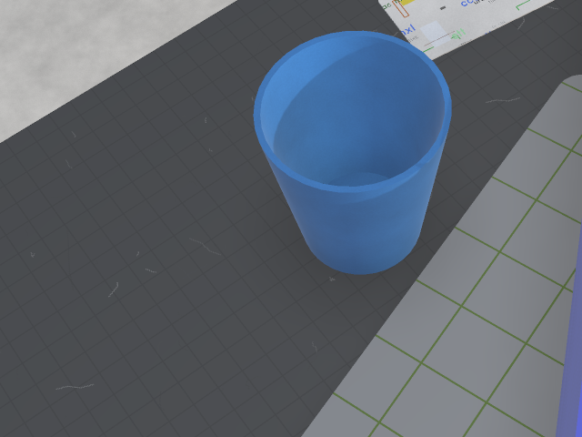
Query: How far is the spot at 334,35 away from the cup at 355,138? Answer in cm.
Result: 6.9 centimetres
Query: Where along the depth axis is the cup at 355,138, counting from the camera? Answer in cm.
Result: 57.8 centimetres
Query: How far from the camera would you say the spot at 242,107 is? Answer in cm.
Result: 63.1 centimetres
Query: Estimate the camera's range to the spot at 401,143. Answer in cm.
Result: 56.7 centimetres
